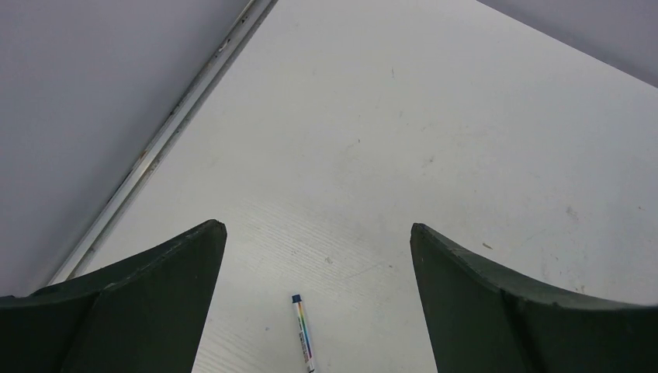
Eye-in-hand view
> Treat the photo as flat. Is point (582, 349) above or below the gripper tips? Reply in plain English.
In the photo, point (582, 349) is below the gripper tips.
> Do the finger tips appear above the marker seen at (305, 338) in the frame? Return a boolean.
True.
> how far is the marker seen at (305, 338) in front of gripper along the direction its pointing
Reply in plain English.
Along where the gripper points, the separation between its tips and the marker seen at (305, 338) is 2.2 centimetres.
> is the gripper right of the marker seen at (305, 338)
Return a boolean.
True
